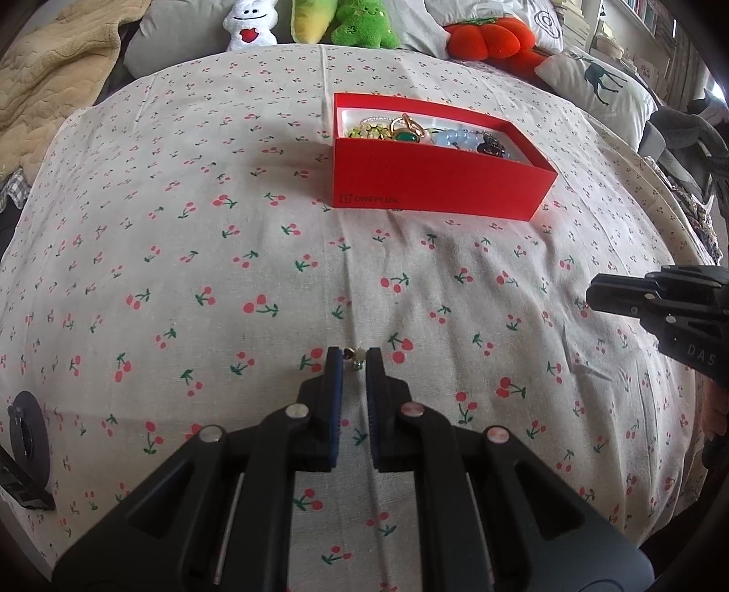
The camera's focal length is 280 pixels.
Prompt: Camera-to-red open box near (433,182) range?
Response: The camera is 17.8 cm from the red open box near (433,182).

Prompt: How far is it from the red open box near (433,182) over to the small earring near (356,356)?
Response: Estimated: 12.7 cm.

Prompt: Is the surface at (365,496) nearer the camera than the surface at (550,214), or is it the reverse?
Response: The surface at (365,496) is closer to the camera.

